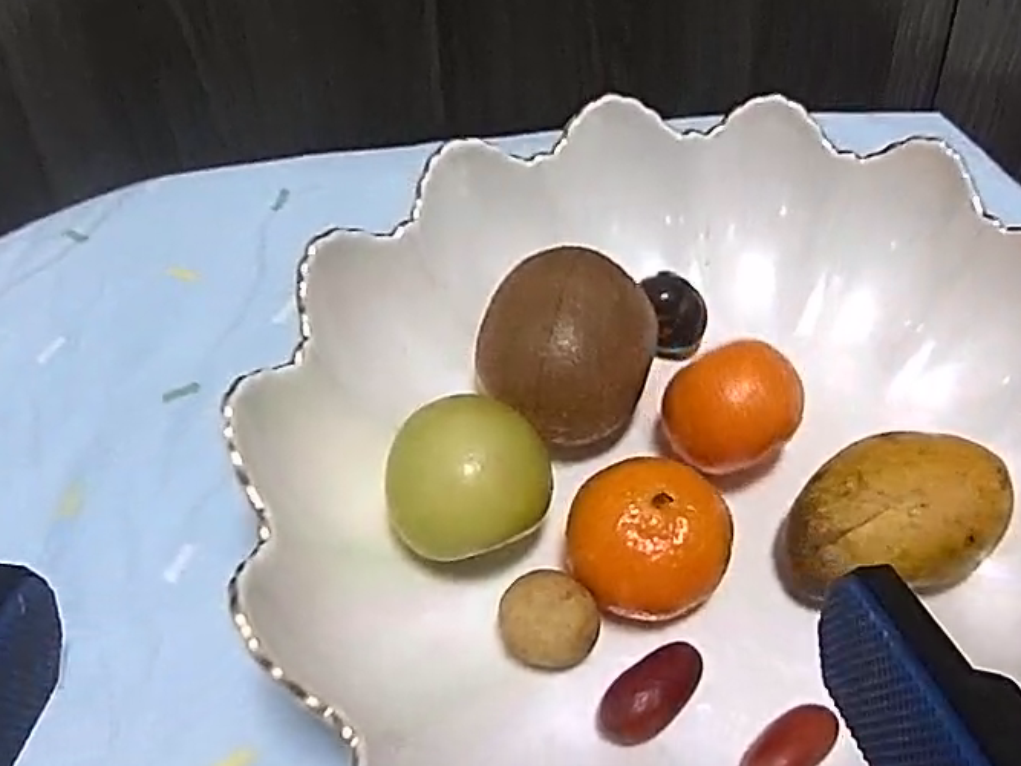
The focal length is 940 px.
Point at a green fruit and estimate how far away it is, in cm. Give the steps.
Position in the image: (467, 480)
Edges: (384, 491), (551, 463)
Size in the image = sqrt((551 - 384)^2 + (491 - 463)^2) = 169 px
Real size ≈ 4.6 cm
Depth = focal length * real size / size in the image = 940 * 4.6 / 169 = 25.6 cm
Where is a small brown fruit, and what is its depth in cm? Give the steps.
Position in the image: (551, 618)
Edges: (496, 621), (602, 621)
Size in the image = 602 - 496 = 106 px
Real size ≈ 2.8 cm
Depth = focal length * real size / size in the image = 940 * 2.8 / 106 = 24.8 cm
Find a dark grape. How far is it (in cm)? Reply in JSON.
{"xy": [669, 311], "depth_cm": 31.2}
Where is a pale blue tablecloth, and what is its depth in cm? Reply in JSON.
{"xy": [54, 431], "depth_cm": 32.1}
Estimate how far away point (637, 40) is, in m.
0.590
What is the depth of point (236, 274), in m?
0.379
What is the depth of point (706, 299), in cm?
33.1
